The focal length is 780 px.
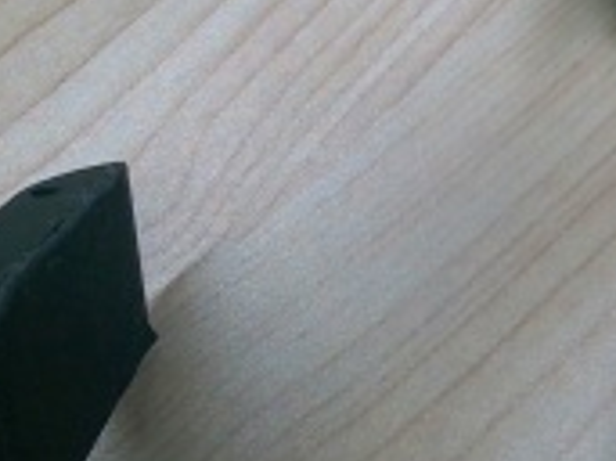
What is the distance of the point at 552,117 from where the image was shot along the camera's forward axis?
111mm

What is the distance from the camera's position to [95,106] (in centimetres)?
11.8

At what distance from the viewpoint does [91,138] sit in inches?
4.56

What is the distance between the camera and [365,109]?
0.11 m

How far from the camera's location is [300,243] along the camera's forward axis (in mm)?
106

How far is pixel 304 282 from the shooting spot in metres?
0.10

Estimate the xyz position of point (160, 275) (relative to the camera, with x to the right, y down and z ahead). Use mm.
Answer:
(-19, 6, 106)

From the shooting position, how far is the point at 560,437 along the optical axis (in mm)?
92

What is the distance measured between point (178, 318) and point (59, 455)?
3.8 cm

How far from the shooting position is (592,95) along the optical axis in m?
0.11

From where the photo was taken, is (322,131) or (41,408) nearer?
(41,408)

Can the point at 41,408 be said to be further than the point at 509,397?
No

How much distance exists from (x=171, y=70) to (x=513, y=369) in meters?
0.07

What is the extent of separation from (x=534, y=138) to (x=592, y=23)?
0.92 inches

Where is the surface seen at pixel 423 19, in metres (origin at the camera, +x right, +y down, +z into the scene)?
(0.018, -0.033, 0.120)

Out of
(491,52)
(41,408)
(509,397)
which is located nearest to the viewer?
(41,408)

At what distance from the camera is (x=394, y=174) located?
0.11m

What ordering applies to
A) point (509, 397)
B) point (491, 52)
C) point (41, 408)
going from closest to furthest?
1. point (41, 408)
2. point (509, 397)
3. point (491, 52)

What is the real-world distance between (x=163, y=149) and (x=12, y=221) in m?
0.04

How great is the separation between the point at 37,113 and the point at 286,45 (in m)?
0.04

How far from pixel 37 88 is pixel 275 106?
0.116 feet

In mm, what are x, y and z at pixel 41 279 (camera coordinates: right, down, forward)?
(-21, 4, 64)

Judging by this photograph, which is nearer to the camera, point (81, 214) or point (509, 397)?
point (81, 214)
